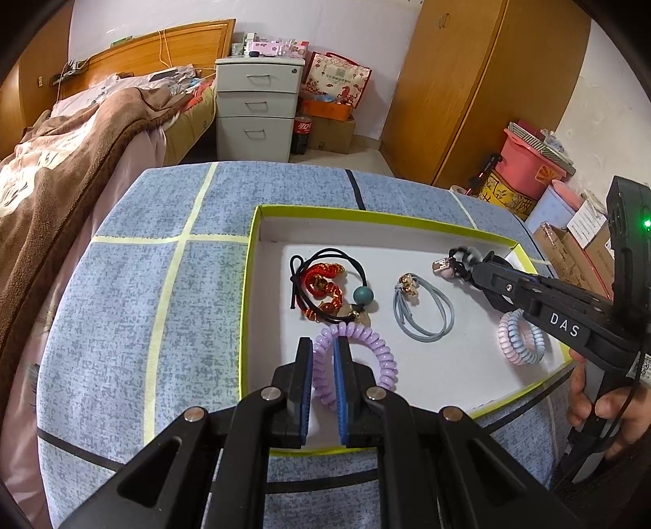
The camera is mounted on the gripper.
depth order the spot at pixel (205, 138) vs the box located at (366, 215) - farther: the spot at pixel (205, 138)
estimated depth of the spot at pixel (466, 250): 19 centimetres
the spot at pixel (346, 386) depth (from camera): 8 centimetres
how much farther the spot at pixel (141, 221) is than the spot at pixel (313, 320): 2 centimetres
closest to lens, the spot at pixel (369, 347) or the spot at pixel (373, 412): the spot at pixel (373, 412)
